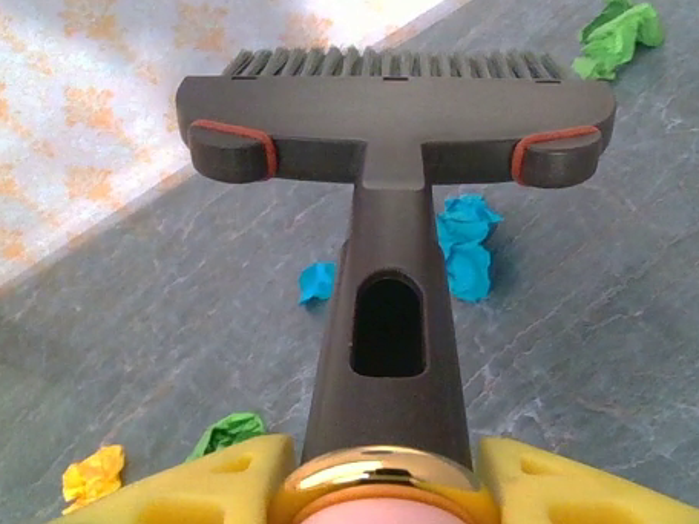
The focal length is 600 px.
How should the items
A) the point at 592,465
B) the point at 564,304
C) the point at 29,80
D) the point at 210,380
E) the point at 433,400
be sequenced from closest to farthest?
the point at 433,400 → the point at 592,465 → the point at 564,304 → the point at 210,380 → the point at 29,80

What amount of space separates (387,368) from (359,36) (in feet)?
1.693

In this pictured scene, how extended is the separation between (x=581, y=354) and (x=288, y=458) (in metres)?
0.212

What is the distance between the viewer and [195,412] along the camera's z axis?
15.79 inches

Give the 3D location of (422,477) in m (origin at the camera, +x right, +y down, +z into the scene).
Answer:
(0.009, 0.026, 0.072)

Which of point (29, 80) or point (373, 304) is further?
point (29, 80)

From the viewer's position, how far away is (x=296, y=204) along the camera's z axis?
47.3 cm

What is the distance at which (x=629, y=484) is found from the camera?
3.00 inches

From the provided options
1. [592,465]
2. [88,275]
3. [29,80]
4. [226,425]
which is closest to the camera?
[592,465]

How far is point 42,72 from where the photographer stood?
22.28 inches

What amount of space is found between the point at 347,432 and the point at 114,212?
0.645 m

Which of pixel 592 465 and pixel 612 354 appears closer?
pixel 592 465

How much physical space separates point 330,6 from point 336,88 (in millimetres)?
383

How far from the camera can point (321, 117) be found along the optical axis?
18.2cm

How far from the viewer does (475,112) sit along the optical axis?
0.181m

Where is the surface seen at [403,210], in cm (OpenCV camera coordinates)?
(1.2, -1.1, 13.2)

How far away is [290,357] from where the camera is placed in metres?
0.379

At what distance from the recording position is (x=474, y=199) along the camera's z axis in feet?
1.139

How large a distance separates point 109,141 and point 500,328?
1.571 feet

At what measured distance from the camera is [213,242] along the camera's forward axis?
1.682 feet

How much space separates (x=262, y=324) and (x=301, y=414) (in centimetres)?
8.5

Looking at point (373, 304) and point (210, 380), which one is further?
point (210, 380)

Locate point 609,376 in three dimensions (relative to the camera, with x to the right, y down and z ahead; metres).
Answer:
(0.114, 0.050, 0.256)
